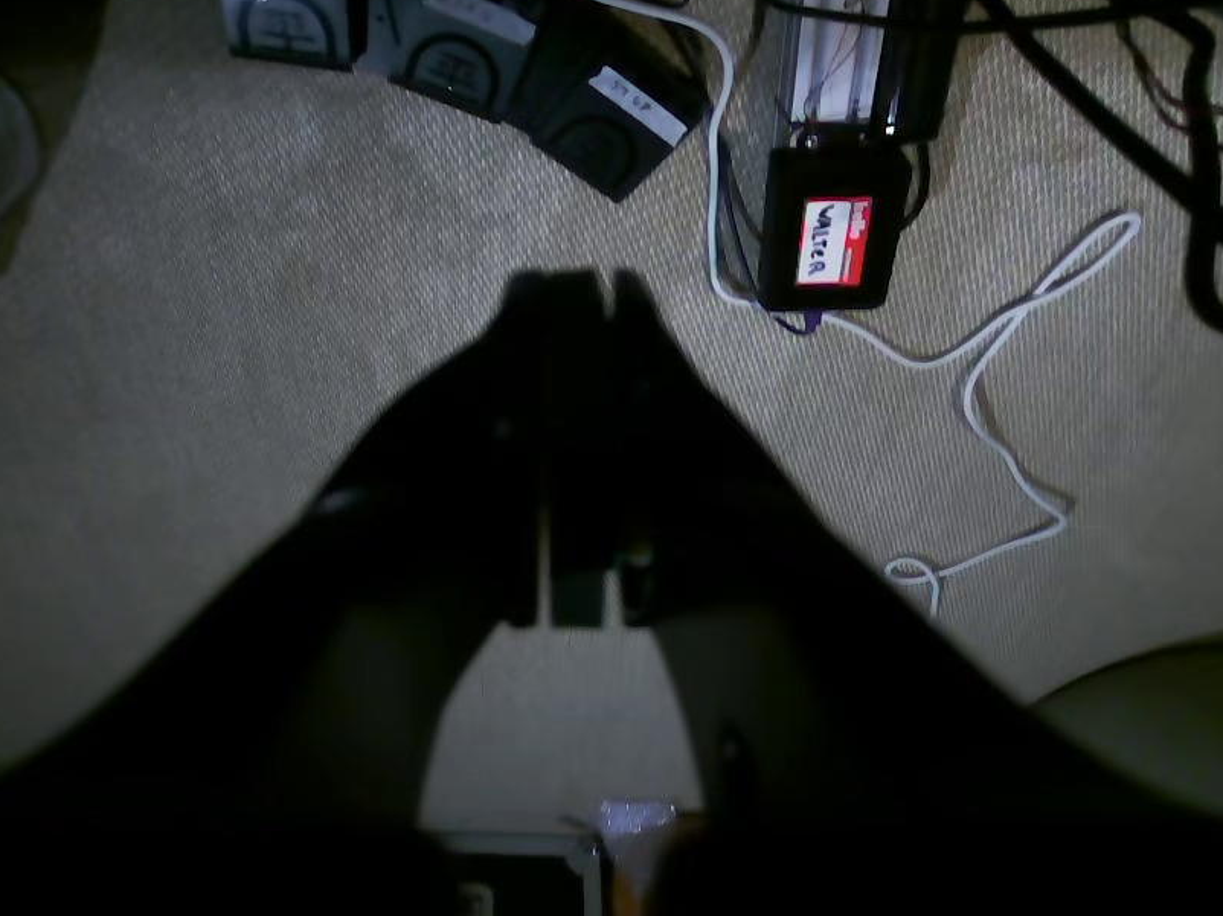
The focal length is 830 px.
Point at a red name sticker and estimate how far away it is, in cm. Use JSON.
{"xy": [834, 241], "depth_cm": 69.5}
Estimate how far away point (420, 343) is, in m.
0.845
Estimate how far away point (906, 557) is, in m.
1.042
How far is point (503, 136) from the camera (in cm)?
72.6
